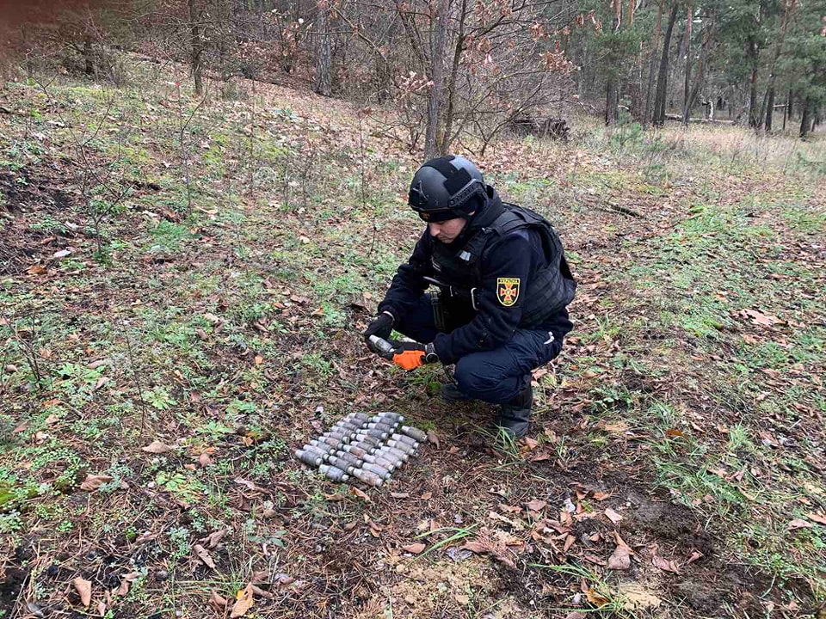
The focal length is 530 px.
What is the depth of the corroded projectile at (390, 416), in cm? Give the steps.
Opposite edges: (378, 412), (404, 420)
Physical size ≈ 17.7 cm
Size in the image = √((404 − 378)² + (420 − 412)²) = 27 px
Distance from the camera = focal length × physical size ÷ size in the image = 530 × 17.7 ÷ 27 = 347.4 cm
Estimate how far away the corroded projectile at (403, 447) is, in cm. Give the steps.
Opposite edges: (388, 440), (414, 453)
Physical size ≈ 17.5 cm
Size in the image = √((414 − 388)² + (453 − 440)²) = 29 px
Distance from the camera = focal length × physical size ÷ size in the image = 530 × 17.5 ÷ 29 = 319.8 cm
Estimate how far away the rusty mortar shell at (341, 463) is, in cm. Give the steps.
Opposite edges: (328, 456), (353, 470)
Physical size ≈ 15.9 cm
Size in the image = √((353 − 328)² + (470 − 456)²) = 29 px
Distance from the camera = focal length × physical size ÷ size in the image = 530 × 15.9 ÷ 29 = 290.6 cm
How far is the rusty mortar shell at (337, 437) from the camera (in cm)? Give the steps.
Opposite edges: (323, 434), (349, 438)
Physical size ≈ 16.0 cm
Size in the image = √((349 − 323)² + (438 − 434)²) = 26 px
Distance from the camera = focal length × physical size ÷ size in the image = 530 × 16.0 ÷ 26 = 326.2 cm
